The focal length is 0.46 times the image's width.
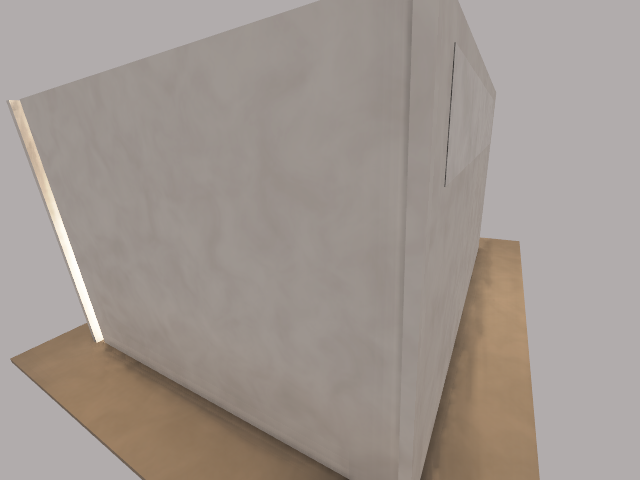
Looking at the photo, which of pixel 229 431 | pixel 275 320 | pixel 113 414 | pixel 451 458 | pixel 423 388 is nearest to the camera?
pixel 423 388

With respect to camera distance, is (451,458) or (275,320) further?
(451,458)

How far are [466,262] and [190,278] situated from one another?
2.789 m

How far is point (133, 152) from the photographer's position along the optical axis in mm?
2051

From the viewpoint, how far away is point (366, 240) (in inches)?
53.13

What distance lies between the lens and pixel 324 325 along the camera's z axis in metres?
1.643

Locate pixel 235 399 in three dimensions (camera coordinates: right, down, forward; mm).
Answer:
(-670, 1264, 2386)

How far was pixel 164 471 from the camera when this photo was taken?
6.820 feet

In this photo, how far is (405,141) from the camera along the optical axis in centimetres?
113.5

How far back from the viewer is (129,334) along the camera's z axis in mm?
3074

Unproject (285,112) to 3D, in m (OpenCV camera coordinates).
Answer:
(-0.156, -0.575, 1.357)

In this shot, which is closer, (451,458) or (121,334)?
(451,458)

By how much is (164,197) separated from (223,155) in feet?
2.230

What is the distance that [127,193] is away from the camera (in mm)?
2253

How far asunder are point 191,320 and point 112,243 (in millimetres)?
1046

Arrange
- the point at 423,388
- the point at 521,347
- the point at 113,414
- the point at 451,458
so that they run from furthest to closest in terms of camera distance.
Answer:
the point at 521,347, the point at 113,414, the point at 451,458, the point at 423,388

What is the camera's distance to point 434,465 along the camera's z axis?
2.005 meters

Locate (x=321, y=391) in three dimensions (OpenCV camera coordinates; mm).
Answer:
(9, 919, 1827)

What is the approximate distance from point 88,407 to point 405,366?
9.412 ft

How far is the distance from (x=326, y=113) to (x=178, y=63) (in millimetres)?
936

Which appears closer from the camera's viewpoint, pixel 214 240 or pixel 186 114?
pixel 186 114

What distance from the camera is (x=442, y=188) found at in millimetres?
1404

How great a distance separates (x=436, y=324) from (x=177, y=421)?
219.8 cm
